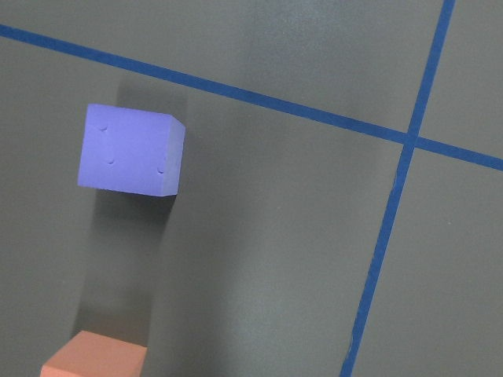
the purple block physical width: 75mm
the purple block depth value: 263mm
